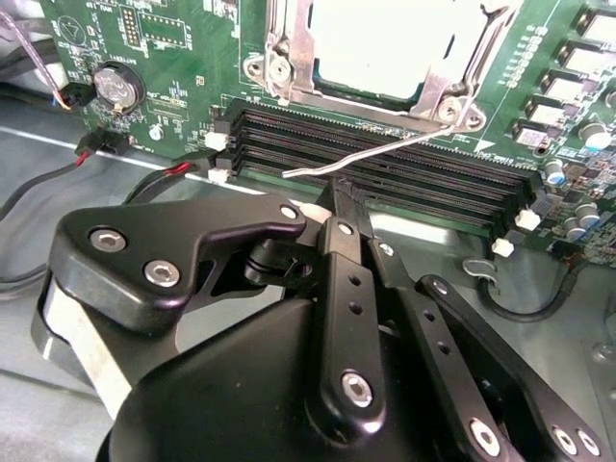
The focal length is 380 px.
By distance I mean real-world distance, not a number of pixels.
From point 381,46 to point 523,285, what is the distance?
13.5cm

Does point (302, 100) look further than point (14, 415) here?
Yes

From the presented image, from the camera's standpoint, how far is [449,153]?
168mm

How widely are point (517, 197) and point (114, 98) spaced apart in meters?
0.194

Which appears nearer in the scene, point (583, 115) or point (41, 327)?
point (41, 327)

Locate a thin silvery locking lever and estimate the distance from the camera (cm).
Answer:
[404,144], 16.7 cm

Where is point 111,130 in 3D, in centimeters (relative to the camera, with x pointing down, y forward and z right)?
(-5.4, 20.5, -10.6)

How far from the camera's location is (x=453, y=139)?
0.540 ft

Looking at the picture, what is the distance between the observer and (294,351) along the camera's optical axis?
2.91 inches

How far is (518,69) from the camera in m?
0.138

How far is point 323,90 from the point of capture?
0.156 m

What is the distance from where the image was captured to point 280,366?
0.228 ft

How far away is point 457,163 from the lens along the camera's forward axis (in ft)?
0.548

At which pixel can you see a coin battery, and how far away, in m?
(118, 86), 0.175 m

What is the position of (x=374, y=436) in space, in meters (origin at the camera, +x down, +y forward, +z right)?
(0.036, 0.065, 0.012)

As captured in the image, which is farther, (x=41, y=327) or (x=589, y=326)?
(x=589, y=326)

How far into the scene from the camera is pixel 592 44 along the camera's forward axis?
0.412 ft

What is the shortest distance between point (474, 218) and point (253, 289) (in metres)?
0.125

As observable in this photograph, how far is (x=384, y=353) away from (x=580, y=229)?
14.2 cm

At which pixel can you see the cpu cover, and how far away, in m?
(296, 53), 0.145 m
